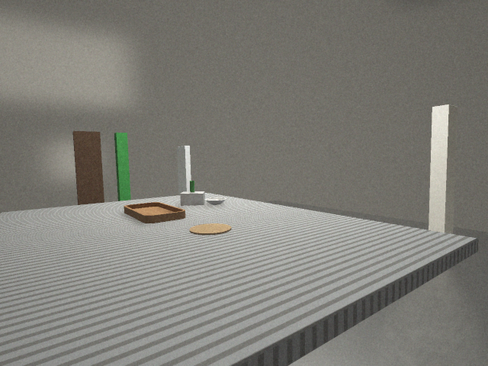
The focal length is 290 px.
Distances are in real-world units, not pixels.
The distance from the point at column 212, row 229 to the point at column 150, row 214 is 289 mm.
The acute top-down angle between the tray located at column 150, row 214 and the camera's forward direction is 36°.
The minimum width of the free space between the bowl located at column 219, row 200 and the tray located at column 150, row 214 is 155 mm.
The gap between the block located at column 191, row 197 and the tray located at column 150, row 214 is 81 mm.
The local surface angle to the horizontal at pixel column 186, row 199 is 90°.
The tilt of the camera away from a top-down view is 85°.
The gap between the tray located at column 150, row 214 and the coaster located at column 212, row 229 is 118 mm.
